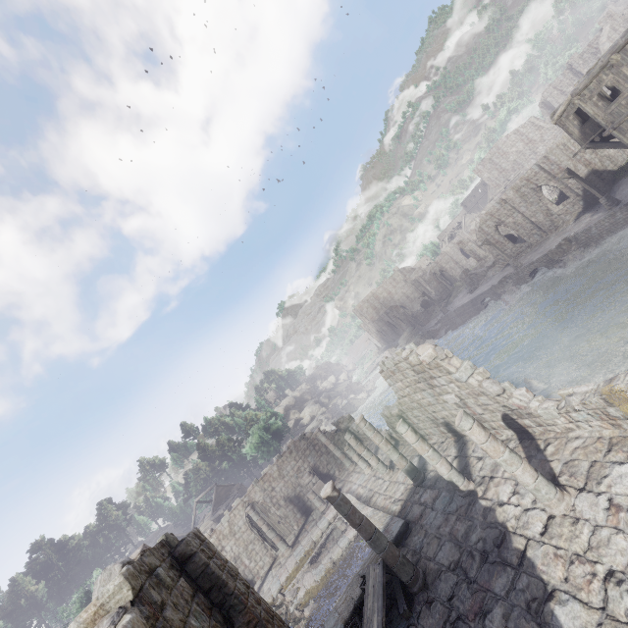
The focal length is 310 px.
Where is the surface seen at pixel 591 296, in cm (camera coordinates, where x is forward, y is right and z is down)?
(2206, 1948, -121)

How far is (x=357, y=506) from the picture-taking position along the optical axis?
17.4 m

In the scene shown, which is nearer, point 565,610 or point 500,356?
point 565,610

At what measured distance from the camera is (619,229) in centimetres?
2486

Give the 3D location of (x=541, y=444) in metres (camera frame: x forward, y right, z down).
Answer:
(10.30, 7.45, 4.30)

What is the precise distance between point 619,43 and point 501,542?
2330cm

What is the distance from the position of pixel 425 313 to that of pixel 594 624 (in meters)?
56.0

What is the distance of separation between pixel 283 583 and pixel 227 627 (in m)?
15.1

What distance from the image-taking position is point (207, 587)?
6262 mm

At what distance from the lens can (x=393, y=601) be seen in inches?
402

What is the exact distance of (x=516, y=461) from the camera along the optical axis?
323 inches

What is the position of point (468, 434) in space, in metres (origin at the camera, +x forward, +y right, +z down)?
(8.46, 4.16, 3.24)

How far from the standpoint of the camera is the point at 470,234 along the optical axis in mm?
50594

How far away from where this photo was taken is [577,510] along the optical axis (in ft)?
25.5

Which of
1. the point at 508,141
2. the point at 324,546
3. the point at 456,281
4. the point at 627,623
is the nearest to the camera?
the point at 627,623

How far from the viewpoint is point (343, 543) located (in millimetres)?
16891

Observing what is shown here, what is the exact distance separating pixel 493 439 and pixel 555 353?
53.6ft

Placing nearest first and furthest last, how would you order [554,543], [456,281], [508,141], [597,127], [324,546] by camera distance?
[554,543] → [324,546] → [597,127] → [508,141] → [456,281]

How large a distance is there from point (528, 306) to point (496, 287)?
8.36 meters

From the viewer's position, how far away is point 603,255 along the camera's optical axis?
80.6 feet

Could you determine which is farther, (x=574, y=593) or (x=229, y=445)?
(x=229, y=445)

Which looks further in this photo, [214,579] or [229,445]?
[229,445]

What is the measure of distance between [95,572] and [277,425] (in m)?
35.4
